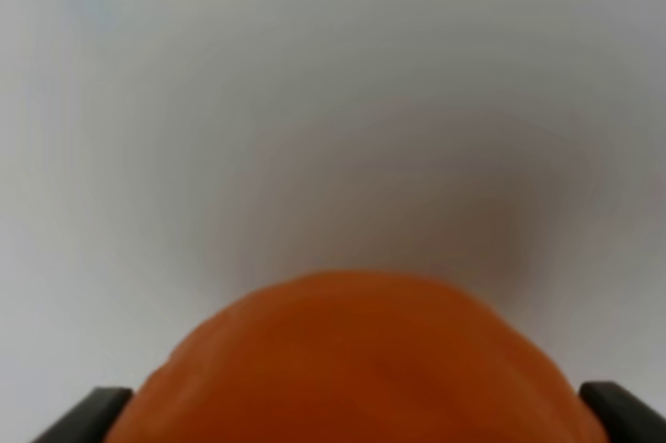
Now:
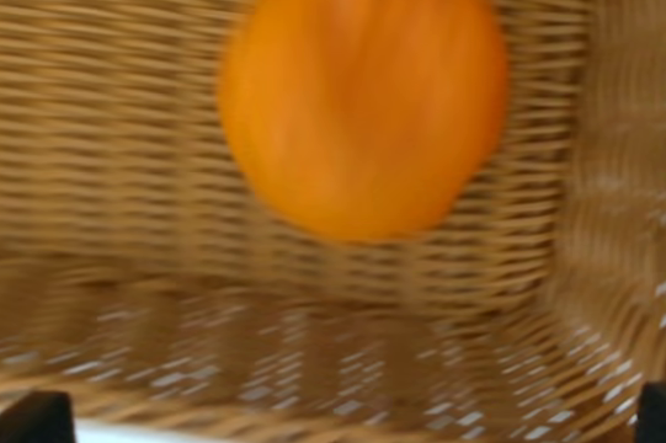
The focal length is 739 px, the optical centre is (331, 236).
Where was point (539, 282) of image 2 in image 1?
out of view
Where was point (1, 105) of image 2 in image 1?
out of view
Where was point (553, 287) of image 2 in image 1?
out of view
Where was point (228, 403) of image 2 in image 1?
out of view
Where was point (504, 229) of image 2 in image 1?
out of view
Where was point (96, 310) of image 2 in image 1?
out of view
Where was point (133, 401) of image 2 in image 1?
out of view
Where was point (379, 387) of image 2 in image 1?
out of view
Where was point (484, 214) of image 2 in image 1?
out of view
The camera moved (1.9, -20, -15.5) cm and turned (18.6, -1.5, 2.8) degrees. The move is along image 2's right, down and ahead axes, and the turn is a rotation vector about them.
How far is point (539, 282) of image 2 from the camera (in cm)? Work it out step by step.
In image 1: out of view, so can't triangulate
Depth ~ 24.2 cm
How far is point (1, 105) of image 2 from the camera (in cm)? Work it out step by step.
In image 1: out of view, so can't triangulate
Depth ~ 24.0 cm
